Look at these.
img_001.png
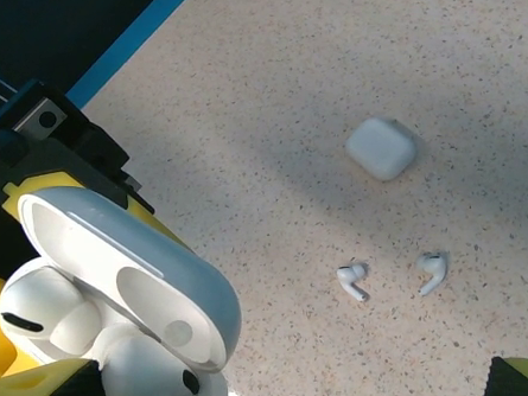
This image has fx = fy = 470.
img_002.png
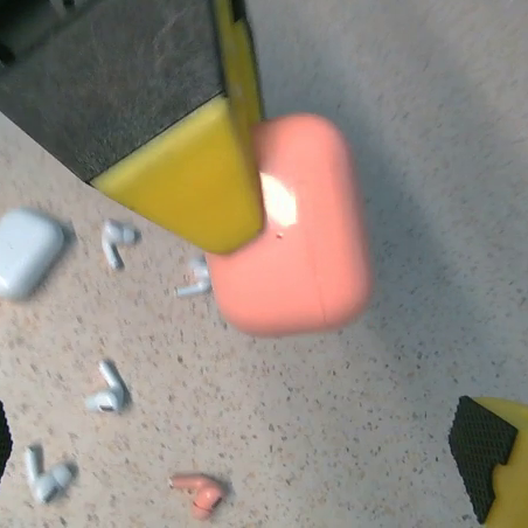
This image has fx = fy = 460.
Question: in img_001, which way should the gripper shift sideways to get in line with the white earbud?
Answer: Right.

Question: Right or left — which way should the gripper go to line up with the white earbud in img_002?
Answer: Left.

